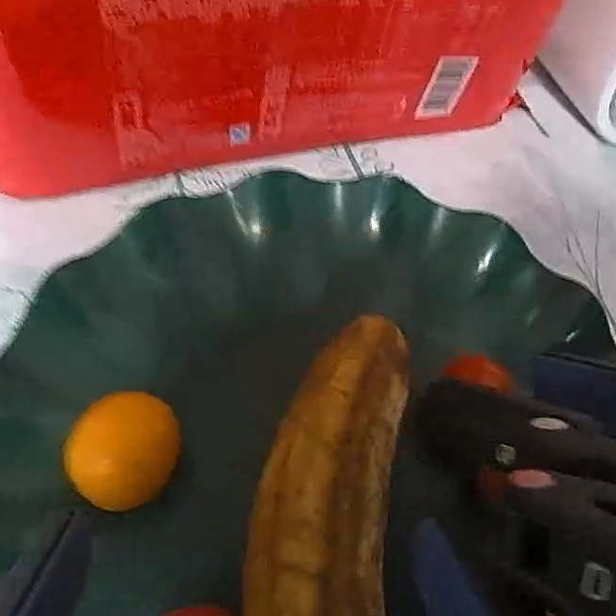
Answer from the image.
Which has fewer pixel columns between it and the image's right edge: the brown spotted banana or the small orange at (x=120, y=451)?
The brown spotted banana.
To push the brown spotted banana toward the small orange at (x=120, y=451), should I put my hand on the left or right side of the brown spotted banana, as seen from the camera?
Right.
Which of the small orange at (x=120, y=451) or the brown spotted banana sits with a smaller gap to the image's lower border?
The brown spotted banana.
